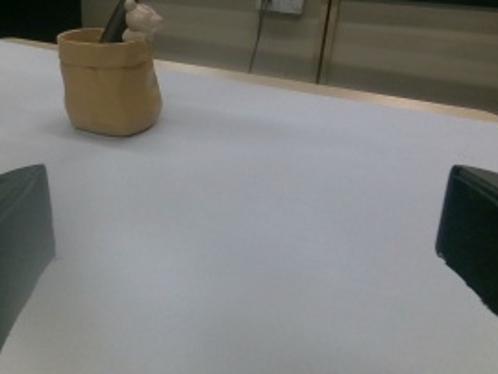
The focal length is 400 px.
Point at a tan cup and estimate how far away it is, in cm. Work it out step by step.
Position in the image: (113, 93)
Edges: (105, 43), (117, 134)
Size in pixels = √((117 - 105)² + (134 - 43)²) = 92 px
Real size ≈ 7.4 cm
Depth = focal length · real size / size in pixels = 400 · 7.4 / 92 = 32.2 cm
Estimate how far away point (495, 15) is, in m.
1.221
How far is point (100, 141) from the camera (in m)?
0.333
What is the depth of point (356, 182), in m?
0.286
